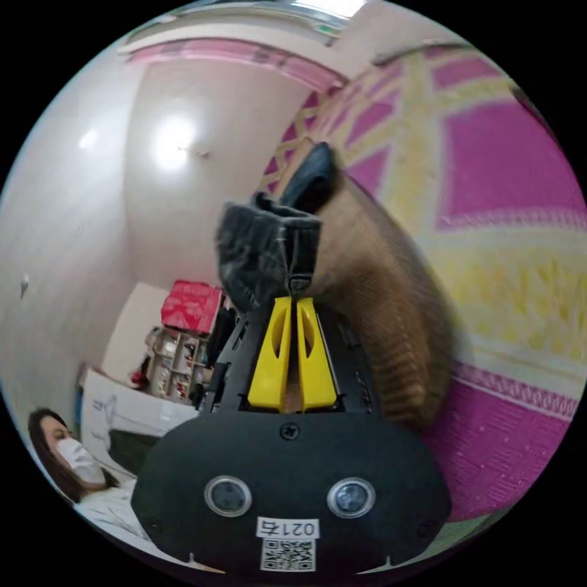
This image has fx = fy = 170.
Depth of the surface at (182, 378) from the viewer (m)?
Approx. 2.50 meters.
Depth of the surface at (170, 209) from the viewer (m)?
Approx. 1.84 meters.
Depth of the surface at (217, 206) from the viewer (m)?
Approx. 1.92 meters.
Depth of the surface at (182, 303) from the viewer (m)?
Approx. 2.84 meters.
